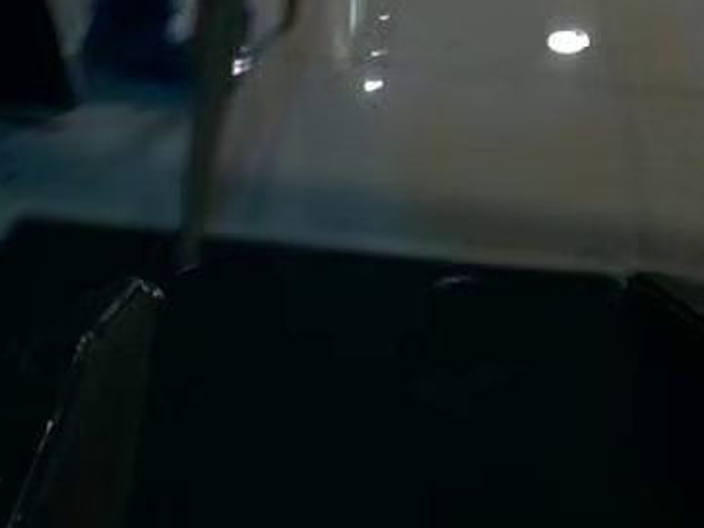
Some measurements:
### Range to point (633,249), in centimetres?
Around 109.7 centimetres.

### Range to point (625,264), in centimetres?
Around 107.8 centimetres.

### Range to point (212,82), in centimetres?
Around 88.7 centimetres.

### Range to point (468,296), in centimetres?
Around 104.3 centimetres.

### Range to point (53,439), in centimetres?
Around 7.6 centimetres.

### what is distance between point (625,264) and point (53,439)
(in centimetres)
Around 107.7 centimetres.

